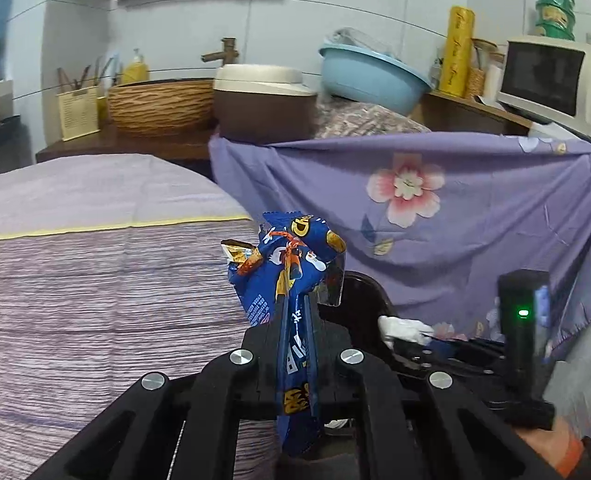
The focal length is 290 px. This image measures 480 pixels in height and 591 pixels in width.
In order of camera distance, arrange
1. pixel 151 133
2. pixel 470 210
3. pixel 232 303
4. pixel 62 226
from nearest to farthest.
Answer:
1. pixel 232 303
2. pixel 62 226
3. pixel 470 210
4. pixel 151 133

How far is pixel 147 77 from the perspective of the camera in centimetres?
84.9

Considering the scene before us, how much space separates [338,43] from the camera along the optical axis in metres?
0.621

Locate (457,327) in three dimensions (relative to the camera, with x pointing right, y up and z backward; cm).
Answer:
(37.0, -20.3, -56.0)

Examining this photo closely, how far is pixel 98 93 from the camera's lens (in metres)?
0.668

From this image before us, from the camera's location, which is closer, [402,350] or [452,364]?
[452,364]

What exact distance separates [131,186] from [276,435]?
40.2cm

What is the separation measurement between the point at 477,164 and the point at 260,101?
45.7 cm

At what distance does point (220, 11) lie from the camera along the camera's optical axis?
76.5 cm

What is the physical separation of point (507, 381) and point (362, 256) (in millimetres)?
485

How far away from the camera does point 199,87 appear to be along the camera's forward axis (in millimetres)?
598

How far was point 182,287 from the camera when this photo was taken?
9.59 inches

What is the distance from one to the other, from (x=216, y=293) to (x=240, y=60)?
0.956 m

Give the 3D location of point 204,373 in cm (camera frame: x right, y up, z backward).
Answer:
(-2.5, -3.8, -7.1)

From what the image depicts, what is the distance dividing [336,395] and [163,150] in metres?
0.657

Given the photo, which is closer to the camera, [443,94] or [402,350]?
[402,350]

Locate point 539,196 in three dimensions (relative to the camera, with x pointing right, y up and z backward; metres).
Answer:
(0.462, 0.078, -0.391)

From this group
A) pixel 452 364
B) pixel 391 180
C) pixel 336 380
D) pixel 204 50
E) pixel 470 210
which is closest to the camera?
pixel 336 380

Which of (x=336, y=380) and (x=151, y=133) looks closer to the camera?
(x=336, y=380)

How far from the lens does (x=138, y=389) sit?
62 millimetres

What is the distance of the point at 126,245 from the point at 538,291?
14.37 inches

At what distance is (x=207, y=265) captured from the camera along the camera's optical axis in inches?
10.75

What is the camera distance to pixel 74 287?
0.212 m
